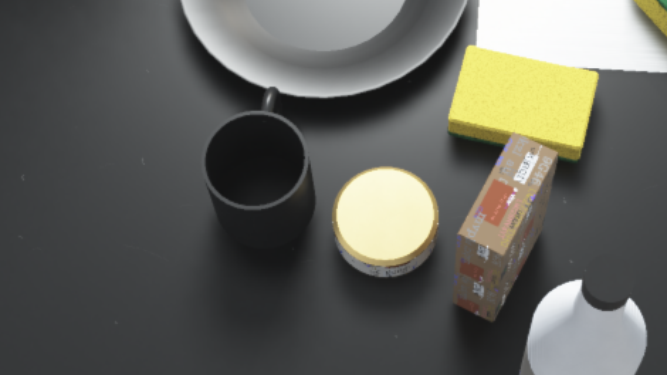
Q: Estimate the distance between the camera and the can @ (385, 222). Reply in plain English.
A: Looking through the camera, the can @ (385, 222) is about 1.18 meters away.
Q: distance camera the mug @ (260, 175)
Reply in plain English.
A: In this image, the depth of the mug @ (260, 175) is roughly 1.23 meters.
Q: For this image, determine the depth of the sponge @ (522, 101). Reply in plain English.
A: Relative to the camera, the sponge @ (522, 101) sits at a depth of 1.22 meters.
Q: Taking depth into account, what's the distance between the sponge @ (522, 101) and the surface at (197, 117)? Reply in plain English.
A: As the crow flies, the sponge @ (522, 101) to the surface at (197, 117) is 0.27 meters.
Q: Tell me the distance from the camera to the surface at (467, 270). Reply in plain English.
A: The distance between the camera and the surface at (467, 270) comes out to 1.10 meters.
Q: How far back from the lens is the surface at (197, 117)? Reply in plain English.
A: Measured from the camera, the surface at (197, 117) is 1.26 meters away.
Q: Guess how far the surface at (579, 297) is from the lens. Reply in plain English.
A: The camera is separated from the surface at (579, 297) by 0.90 meters.
